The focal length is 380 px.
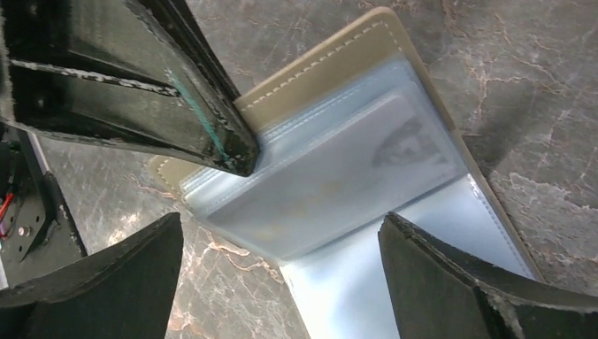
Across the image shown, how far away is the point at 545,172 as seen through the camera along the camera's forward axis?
0.149 metres

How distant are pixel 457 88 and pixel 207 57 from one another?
0.110 m

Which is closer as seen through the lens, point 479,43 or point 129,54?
point 129,54

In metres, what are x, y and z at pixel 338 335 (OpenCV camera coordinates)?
(0.019, 0.080, 0.182)

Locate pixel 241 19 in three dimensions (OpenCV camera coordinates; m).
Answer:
(-0.038, -0.098, 0.251)

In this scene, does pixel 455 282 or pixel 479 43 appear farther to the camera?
pixel 479 43

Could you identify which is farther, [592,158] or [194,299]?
[194,299]

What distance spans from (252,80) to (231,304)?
0.135 m

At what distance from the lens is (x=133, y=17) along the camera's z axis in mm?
113

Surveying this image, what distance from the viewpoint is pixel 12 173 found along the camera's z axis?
14.55 inches

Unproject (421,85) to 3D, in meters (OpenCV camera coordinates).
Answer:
(0.037, -0.026, 0.119)

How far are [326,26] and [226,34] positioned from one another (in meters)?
0.078

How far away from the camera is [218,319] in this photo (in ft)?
0.736

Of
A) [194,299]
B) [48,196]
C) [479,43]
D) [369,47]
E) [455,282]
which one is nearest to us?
[455,282]

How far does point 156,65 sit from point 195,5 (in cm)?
18.5

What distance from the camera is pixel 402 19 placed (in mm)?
190

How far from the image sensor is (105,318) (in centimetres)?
8.2

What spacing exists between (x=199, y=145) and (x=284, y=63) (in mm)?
113

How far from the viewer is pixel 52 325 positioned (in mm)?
64

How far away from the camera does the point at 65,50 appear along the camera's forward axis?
0.400 feet

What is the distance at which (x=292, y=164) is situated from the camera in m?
0.134

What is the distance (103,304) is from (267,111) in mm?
73

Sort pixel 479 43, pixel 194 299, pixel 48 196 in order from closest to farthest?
1. pixel 479 43
2. pixel 194 299
3. pixel 48 196
